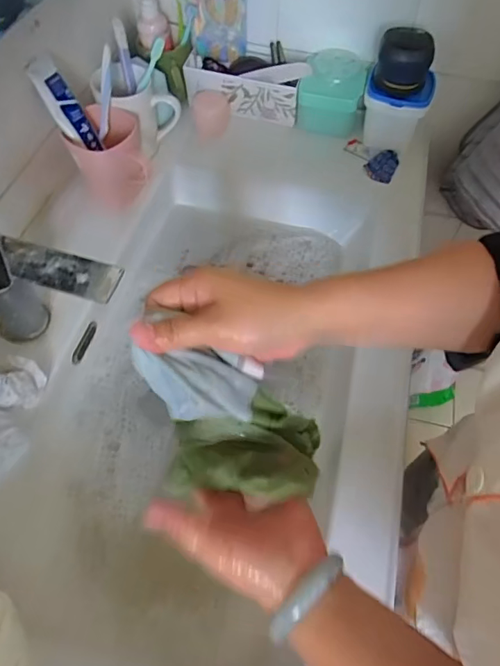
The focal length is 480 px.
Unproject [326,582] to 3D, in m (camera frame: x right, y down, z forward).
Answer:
(0.054, 0.167, 0.344)

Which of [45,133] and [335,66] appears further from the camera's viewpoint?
[335,66]

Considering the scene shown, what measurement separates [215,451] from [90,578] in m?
0.220

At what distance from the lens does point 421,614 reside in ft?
1.322

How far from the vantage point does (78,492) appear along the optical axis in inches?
21.85

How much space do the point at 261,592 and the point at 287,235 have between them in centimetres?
48.7

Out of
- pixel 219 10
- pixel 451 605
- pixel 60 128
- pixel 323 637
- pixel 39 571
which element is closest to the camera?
pixel 323 637

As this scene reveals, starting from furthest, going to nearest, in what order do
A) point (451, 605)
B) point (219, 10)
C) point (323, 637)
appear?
point (219, 10) → point (451, 605) → point (323, 637)

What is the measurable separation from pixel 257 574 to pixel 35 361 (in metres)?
0.340

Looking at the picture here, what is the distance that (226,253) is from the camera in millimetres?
690

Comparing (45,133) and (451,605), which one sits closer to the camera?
(451,605)

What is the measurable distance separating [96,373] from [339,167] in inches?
19.45

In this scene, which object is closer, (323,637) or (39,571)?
(323,637)

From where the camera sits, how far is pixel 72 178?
0.648m

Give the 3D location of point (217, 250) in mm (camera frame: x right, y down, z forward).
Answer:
(-46, -123, 686)

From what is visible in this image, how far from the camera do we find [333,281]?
0.334 metres

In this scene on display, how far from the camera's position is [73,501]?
0.552 metres

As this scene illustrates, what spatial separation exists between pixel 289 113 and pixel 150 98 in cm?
21.7

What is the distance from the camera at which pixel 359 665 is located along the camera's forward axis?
0.301m

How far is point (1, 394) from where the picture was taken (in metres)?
0.523

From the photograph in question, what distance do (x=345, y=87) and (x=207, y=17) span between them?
0.778ft

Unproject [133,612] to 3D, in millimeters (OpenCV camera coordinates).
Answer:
(-107, 260, 494)

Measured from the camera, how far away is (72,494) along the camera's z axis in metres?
0.556
